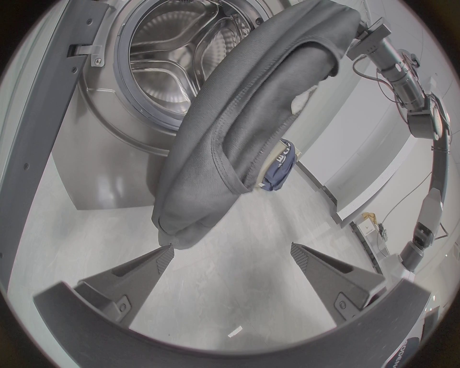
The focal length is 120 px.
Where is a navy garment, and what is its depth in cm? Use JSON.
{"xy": [275, 176], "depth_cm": 68.6}
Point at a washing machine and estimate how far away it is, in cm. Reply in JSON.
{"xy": [118, 171], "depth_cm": 23.9}
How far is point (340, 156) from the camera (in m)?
1.778
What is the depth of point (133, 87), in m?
0.147
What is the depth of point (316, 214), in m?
1.163
